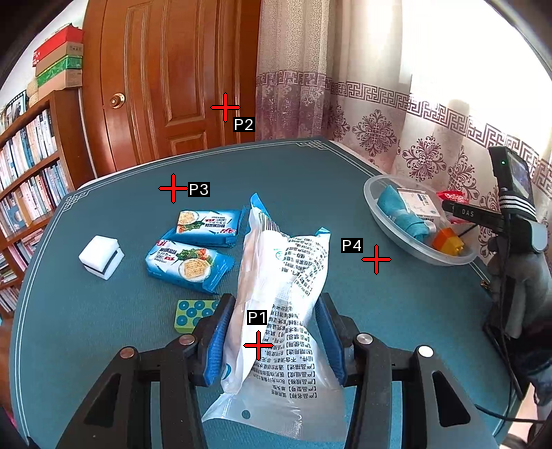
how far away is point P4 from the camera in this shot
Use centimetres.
24.7 centimetres
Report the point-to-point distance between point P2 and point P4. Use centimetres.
95.1 centimetres
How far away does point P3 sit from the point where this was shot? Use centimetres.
34.5 centimetres
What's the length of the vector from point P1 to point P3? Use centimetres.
34.7 centimetres
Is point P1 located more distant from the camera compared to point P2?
no
